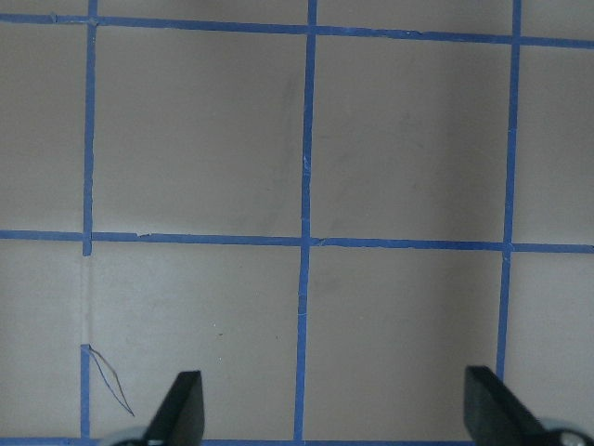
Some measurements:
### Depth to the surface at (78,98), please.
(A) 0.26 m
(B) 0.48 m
B

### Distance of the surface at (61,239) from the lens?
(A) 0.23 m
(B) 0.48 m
B

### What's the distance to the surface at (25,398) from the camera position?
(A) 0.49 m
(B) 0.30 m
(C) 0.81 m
A

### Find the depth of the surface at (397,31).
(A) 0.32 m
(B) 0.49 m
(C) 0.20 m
B

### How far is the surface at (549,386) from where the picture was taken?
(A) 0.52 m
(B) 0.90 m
A

